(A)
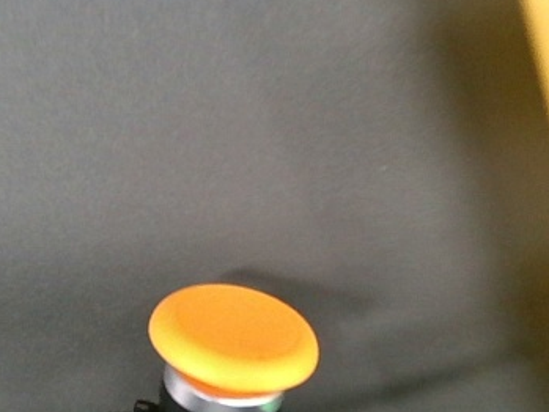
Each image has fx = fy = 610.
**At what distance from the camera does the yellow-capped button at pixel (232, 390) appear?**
Looks like 0.133 meters.

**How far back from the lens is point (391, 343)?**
Around 0.176 meters.

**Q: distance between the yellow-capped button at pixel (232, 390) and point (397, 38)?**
Close to 0.092 meters.

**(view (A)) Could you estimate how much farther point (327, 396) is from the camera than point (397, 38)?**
0.026 meters behind.

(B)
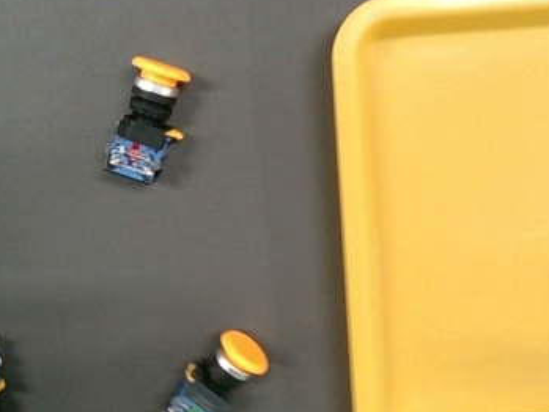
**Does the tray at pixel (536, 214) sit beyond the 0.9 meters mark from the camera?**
no

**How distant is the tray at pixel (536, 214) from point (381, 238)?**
About 0.112 meters, straight-line.

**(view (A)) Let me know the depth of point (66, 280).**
0.163 meters or so.

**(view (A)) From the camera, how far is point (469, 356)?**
Close to 0.178 meters.

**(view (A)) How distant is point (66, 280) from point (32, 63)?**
Around 0.058 meters.

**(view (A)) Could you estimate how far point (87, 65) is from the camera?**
0.149 meters, roughly.

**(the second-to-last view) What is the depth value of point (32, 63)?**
Looks like 0.148 meters.

